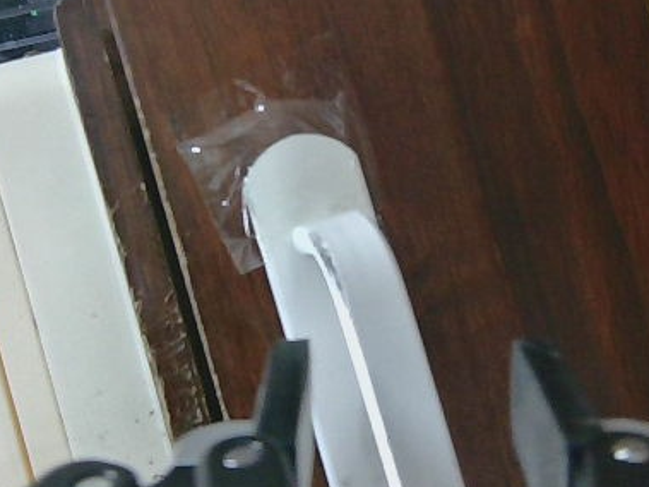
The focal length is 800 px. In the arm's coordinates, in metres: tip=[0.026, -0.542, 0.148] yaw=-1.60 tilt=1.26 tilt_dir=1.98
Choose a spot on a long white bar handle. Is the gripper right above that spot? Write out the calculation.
Long white bar handle: pixel (338, 288)
Where the gripper would land: (412, 369)
Error right in the picture ~ -0.018 m
Error up in the picture ~ 0.009 m
Picture right, in the arm's axes = (cos(yaw), sin(yaw)) = (cos(-1.60), sin(-1.60)) = (-0.029, -1.000)
Picture up, in the arm's axes = (-sin(yaw), cos(yaw)) = (1.000, -0.029)
Move = error right * picture right + error up * picture up = -0.018 * (-0.029, -1.000) + 0.009 * (1.000, -0.029) = (0.010, 0.018) m
New position = tip + move = (0.026, -0.542) + (0.010, 0.018) = (0.036, -0.524) m
Length of the move = sqrt(0.010**2 + 0.018**2) = 0.021 m
Lined up (within 0.02 m)? 0.021 >= 0.02, so no
